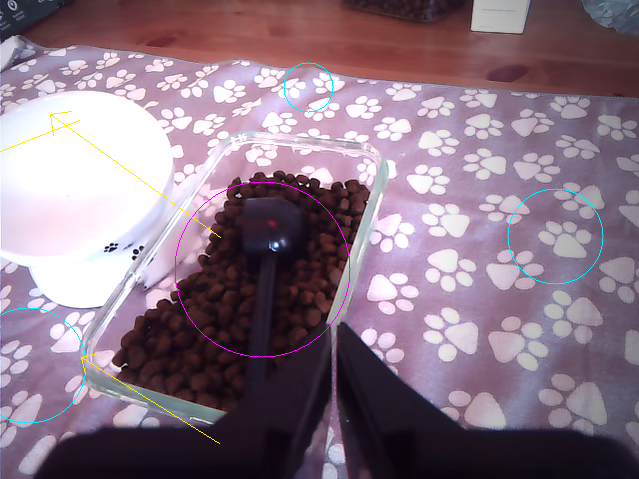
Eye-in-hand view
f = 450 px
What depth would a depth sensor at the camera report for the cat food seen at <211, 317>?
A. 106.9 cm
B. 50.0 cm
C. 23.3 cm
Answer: C
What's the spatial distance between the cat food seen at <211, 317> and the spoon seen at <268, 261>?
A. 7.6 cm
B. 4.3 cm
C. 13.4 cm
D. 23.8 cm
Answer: B
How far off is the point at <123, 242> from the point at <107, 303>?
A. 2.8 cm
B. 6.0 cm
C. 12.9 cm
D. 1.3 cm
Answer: B
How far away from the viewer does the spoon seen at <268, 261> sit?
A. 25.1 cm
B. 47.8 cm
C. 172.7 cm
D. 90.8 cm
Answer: A
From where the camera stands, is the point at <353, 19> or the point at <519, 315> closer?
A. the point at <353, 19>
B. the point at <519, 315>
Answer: B
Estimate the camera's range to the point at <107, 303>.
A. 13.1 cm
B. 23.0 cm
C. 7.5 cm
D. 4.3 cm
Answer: B
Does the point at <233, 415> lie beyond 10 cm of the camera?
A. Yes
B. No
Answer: B
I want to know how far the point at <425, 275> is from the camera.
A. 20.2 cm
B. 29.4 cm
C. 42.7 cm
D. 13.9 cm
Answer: B
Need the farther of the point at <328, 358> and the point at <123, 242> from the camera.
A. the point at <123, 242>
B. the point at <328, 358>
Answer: A
